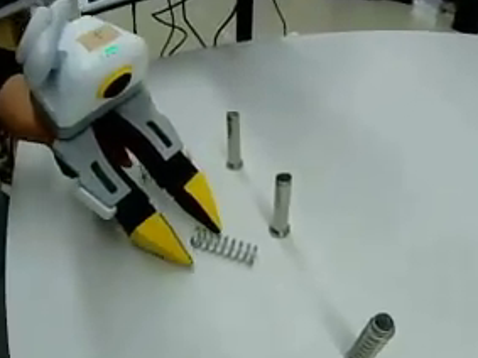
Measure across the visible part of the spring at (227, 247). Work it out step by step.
Physical size ≈ 5.3 cm
Opposite edges: (192, 236), (255, 256)
Size in pixels = √((255 - 192)² + (256 - 236)²) = 66 px
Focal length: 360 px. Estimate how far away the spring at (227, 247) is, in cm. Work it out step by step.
Depth = focal length · physical size / size in pixels = 360 · 5.3 / 66 = 28.9 cm
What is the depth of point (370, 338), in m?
0.19
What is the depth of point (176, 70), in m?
0.49
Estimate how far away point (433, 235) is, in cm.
30.1
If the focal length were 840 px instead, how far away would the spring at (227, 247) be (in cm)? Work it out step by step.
Depth = focal length · physical size / size in pixels = 840 · 5.3 / 66 = 67.5 cm
